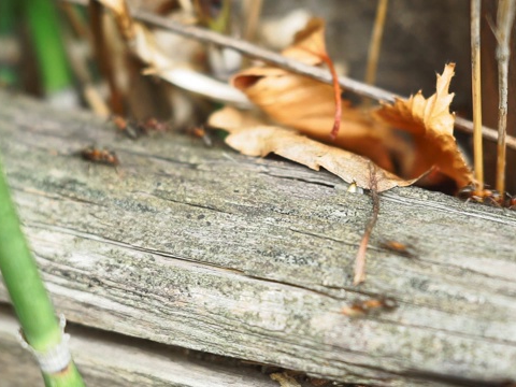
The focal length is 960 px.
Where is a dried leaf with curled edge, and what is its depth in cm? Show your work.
Location: (301, 151)
Edge pixels: (209, 118), (406, 185)
Size in the image = √((406 - 209)² + (185 - 118)²) = 208 px
Real size ≈ 3.3 cm
Distance = focal length · real size / size in the image = 960 · 3.3 / 208 = 15.2 cm
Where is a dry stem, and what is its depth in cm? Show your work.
Location: (367, 230)
Edge pixels: (358, 284), (373, 165)
Size in the image = √((373 - 358)² + (284 - 165)²) = 120 px
Real size ≈ 1.6 cm
Distance = focal length · real size / size in the image = 960 · 1.6 / 120 = 12.8 cm
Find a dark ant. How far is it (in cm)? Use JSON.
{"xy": [370, 306], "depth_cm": 12.5}
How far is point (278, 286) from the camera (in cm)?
12.9
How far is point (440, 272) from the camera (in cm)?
12.6
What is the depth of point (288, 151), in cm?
15.1
